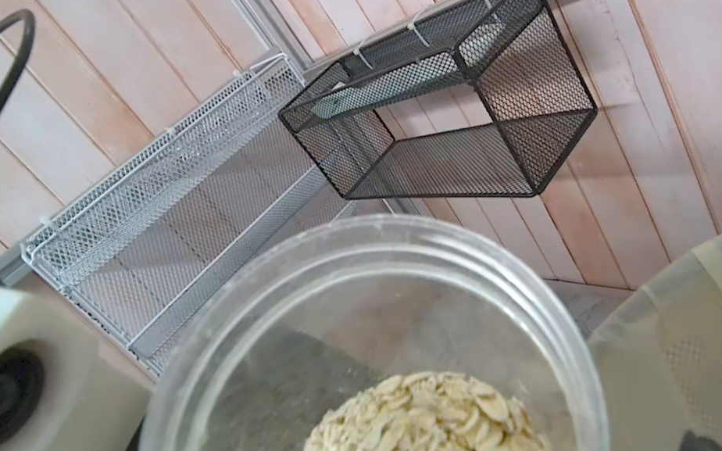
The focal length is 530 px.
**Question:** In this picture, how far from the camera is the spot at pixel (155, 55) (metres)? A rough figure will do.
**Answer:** 0.69

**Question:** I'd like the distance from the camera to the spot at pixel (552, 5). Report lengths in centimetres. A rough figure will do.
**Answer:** 44

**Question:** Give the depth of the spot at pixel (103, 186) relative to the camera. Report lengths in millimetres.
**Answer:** 627

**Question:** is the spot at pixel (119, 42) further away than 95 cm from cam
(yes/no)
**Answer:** No

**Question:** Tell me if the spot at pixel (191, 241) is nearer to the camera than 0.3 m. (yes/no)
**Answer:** No

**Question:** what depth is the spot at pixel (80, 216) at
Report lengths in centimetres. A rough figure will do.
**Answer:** 61

